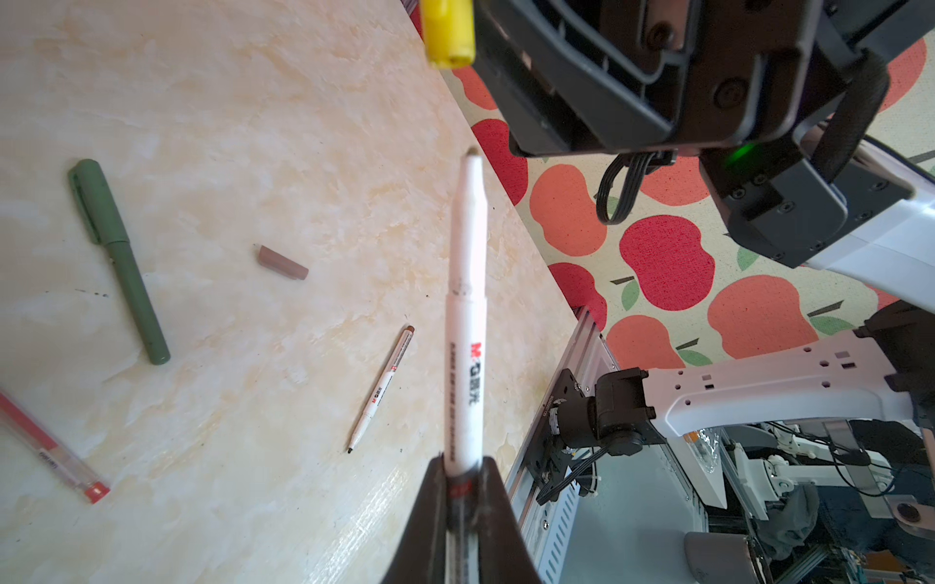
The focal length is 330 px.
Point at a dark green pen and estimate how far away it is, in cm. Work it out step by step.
Pixel: (85, 177)
Opposite edges: (79, 161), (159, 364)
Apparent size = √((159 − 79)² + (364 − 161)²) = 218 px
Physical size ≈ 13.7 cm
Distance from the camera = focal length × physical size ÷ apparent size = 330 × 13.7 ÷ 218 = 20.7 cm
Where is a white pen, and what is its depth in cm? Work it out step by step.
Pixel: (378, 394)
Opposite edges: (348, 453), (411, 326)
Apparent size = √((411 − 348)² + (453 − 326)²) = 142 px
Physical size ≈ 13.2 cm
Distance from the camera = focal length × physical size ÷ apparent size = 330 × 13.2 ÷ 142 = 30.7 cm
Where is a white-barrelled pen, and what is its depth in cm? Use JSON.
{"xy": [465, 305], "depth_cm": 7.6}
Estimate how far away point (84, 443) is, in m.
0.183
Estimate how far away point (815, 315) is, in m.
0.551
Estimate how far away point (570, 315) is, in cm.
67.9
